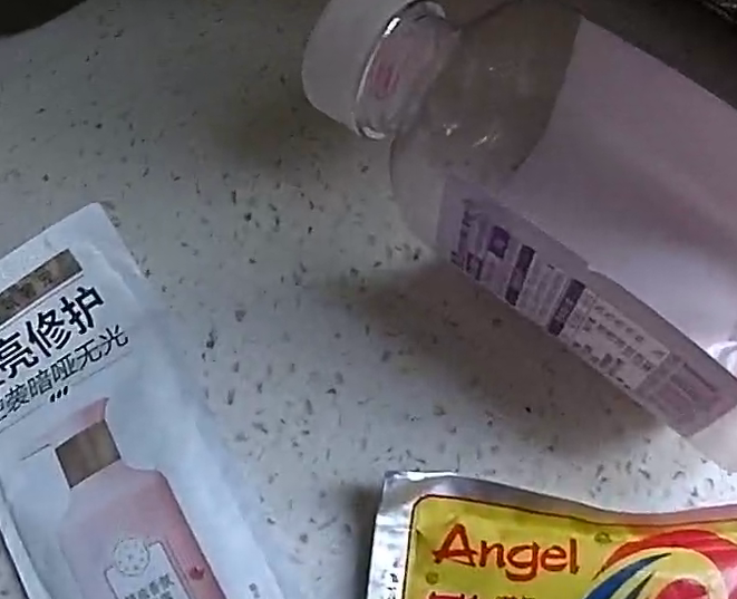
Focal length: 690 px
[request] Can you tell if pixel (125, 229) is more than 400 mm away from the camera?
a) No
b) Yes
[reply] a
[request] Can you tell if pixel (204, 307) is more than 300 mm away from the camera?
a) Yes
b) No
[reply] b
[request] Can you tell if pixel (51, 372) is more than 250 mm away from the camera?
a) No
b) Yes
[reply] a
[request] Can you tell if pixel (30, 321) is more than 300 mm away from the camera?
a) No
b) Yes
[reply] a
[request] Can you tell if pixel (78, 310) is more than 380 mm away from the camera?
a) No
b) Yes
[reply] a
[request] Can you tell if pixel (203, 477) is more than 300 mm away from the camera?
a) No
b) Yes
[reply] a
